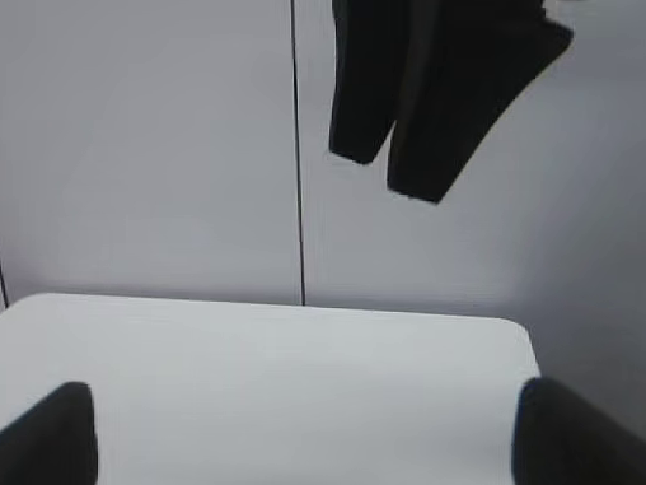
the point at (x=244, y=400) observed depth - 0.518 metres
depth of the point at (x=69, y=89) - 0.651 metres
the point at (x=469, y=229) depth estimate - 0.637 metres
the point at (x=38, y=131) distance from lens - 0.673 metres
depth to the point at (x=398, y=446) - 0.465 metres
